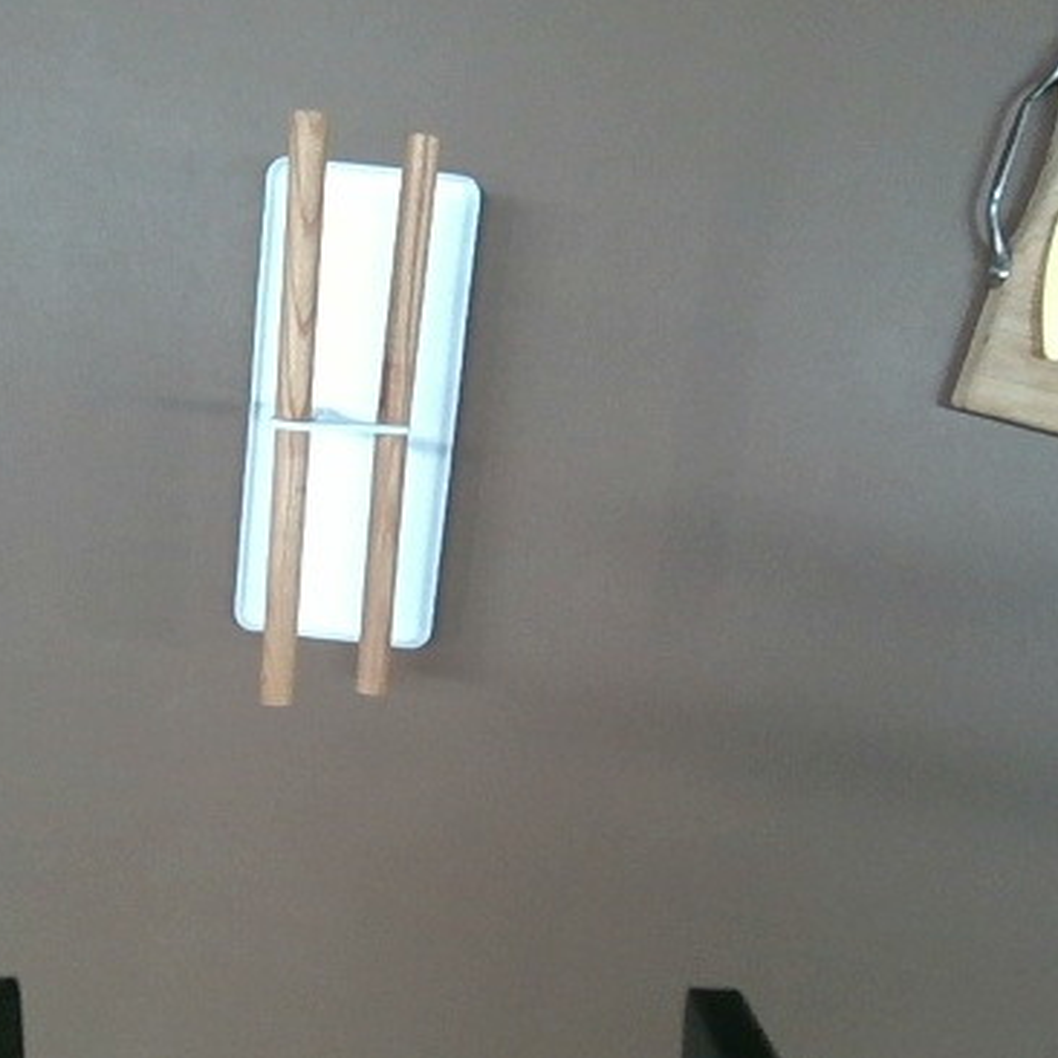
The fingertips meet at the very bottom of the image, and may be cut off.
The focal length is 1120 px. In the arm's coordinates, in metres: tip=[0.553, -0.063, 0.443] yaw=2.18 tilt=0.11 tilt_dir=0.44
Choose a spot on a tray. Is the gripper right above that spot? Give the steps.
Tray: at (446, 414)
Spot straight below the gripper: (421, 581)
Gap right in the image ≈ 0.014 m
Gap up in the image ≈ 0.087 m
Image right, in the arm's axes = (cos(yaw), sin(yaw)) = (cos(2.18), sin(2.18)) = (-0.572, 0.820)
Image up, in the arm's axes = (-sin(yaw), cos(yaw)) = (-0.820, -0.572)
Move = gap right · image right + gap up · image up = 0.014 · (-0.572, 0.820) + 0.087 · (-0.820, -0.572) = (-0.079, -0.038) m
Target = tip + move = (0.553, -0.063) + (-0.079, -0.038) = (0.474, -0.101) m
Distance to move = √((-0.079)² + (-0.038)²) = 0.088 m
Lined up (within 0.02 m)? 0.088 ≥ 0.02, so no
